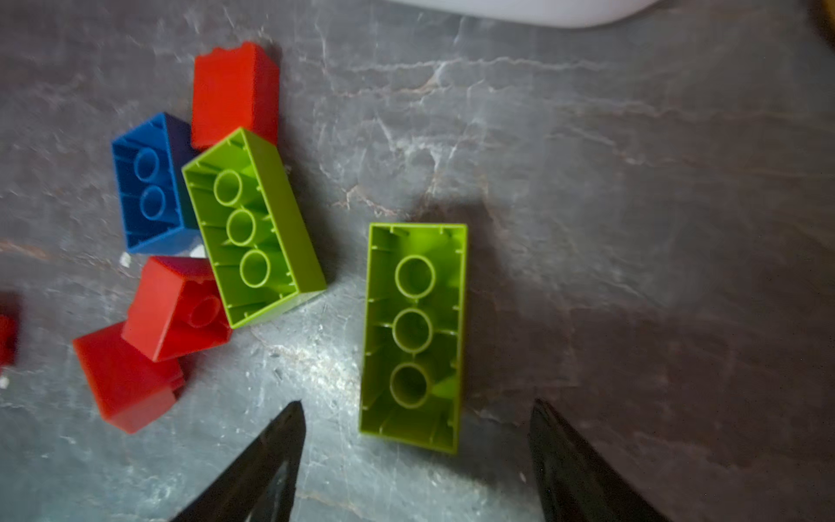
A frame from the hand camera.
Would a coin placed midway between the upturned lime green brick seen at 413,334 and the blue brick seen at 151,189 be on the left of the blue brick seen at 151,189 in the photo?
no
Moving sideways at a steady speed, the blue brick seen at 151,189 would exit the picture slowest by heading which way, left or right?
right
